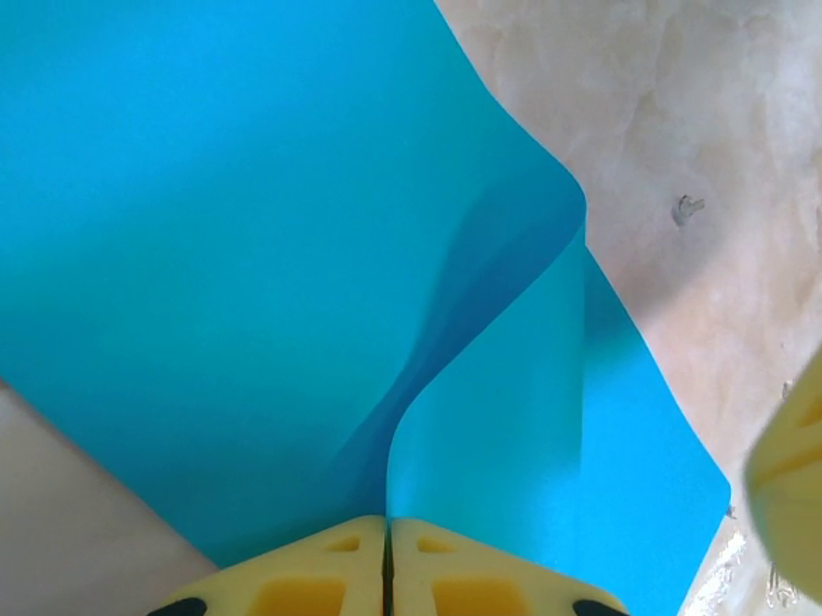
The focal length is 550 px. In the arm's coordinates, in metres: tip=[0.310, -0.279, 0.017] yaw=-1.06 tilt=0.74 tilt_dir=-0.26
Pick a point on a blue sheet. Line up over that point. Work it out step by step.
Blue sheet: pixel (261, 249)
Going straight down, the gripper lands at: (381, 538)
Offset right in the picture ~ -0.022 m
Offset up in the picture ~ 0.048 m
Picture right, in the arm's axes = (cos(yaw), sin(yaw)) = (cos(-1.06), sin(-1.06)) = (0.489, -0.872)
Picture up, in the arm's axes = (-sin(yaw), cos(yaw)) = (0.872, 0.489)
Move = offset right * picture right + offset up * picture up = -0.022 * (0.489, -0.872) + 0.048 * (0.872, 0.489) = (0.031, 0.043) m
Target = tip + move = (0.310, -0.279) + (0.031, 0.043) = (0.341, -0.236) m
Length of the move = sqrt(0.031**2 + 0.043**2) = 0.053 m
Lined up before the move (within 0.02 m)? 0.053 >= 0.02, so no
